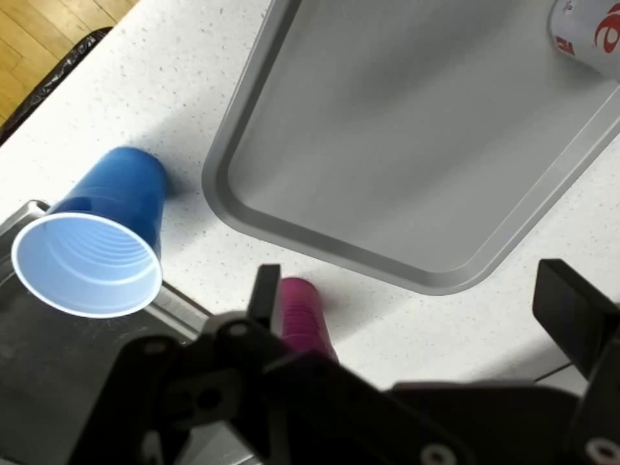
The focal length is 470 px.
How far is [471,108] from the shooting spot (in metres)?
0.389

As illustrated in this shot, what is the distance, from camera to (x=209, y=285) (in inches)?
19.25

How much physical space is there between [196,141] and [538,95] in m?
0.287

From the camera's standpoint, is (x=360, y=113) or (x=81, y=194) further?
(x=360, y=113)

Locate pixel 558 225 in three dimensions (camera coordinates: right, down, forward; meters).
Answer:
(0.253, -0.008, 0.473)

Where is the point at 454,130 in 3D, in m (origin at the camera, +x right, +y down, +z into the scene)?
(0.124, -0.087, 0.400)

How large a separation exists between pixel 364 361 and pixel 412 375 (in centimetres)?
7.3

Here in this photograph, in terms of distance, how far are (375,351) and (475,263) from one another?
0.550 feet

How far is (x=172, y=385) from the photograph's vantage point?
3.95 inches

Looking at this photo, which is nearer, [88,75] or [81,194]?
[81,194]

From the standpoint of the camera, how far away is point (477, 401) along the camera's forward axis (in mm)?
90

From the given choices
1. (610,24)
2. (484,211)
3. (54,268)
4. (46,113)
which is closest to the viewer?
(610,24)

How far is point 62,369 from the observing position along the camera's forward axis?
0.741 m

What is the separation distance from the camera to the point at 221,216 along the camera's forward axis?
16.46 inches

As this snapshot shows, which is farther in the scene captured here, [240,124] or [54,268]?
[240,124]

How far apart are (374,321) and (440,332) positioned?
0.280 feet

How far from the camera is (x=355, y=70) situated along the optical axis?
36.4cm

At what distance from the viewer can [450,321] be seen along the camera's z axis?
54.8 centimetres

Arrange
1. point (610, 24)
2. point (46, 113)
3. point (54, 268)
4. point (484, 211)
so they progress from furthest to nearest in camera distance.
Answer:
point (484, 211) > point (46, 113) > point (54, 268) > point (610, 24)

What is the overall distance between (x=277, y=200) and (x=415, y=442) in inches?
14.41

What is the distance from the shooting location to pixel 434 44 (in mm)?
356

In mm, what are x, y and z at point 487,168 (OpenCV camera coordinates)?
(162, -58, 424)

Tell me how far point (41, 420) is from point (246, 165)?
0.673 metres
